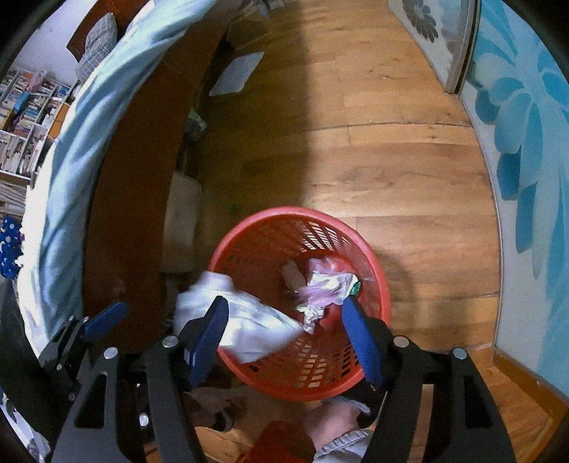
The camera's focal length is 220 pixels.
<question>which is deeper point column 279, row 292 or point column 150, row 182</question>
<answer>Point column 279, row 292.</answer>
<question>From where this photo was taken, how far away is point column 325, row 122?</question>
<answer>56.6 cm.</answer>
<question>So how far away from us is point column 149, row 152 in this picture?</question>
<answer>27.5 cm.</answer>
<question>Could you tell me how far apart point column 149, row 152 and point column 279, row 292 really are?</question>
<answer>39.9 cm.</answer>
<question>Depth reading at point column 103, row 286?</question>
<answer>20.3 cm.</answer>
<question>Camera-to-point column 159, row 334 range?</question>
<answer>29.0 cm.</answer>
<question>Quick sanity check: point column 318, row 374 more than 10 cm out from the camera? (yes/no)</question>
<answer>Yes.</answer>
